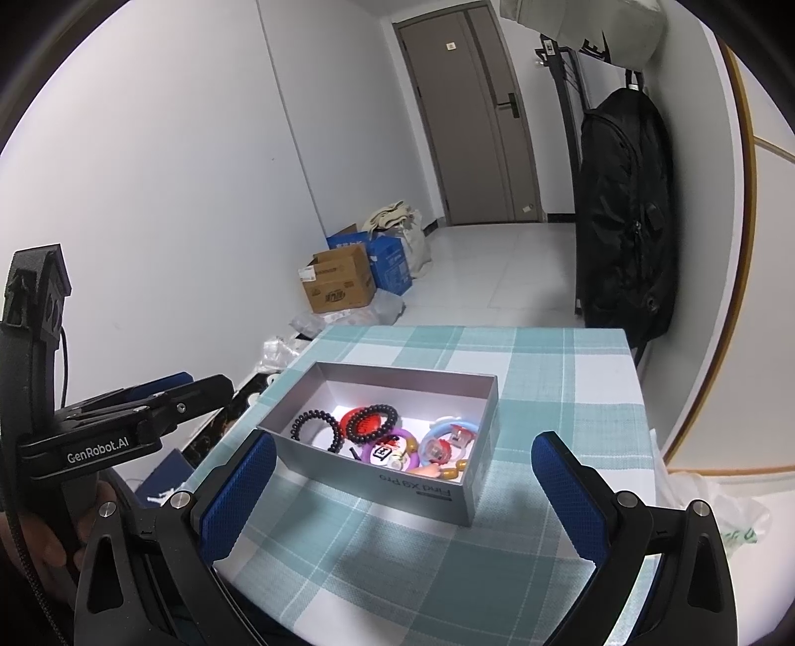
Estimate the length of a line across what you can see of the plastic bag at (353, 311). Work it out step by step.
Real size ≈ 50.6 cm
Edge pixels: (290, 323), (404, 303)
Size in the image = sqrt((404 - 290)^2 + (323 - 303)^2) = 116 px
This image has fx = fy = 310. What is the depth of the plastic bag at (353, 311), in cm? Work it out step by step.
Distance from the camera = focal length * real size / size in the image = 310 * 50.6 / 116 = 135.2 cm
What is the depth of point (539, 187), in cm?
199.0
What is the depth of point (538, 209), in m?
2.108
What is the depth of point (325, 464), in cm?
21.1
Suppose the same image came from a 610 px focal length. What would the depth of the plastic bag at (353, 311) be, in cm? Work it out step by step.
Distance from the camera = focal length * real size / size in the image = 610 * 50.6 / 116 = 266.1 cm
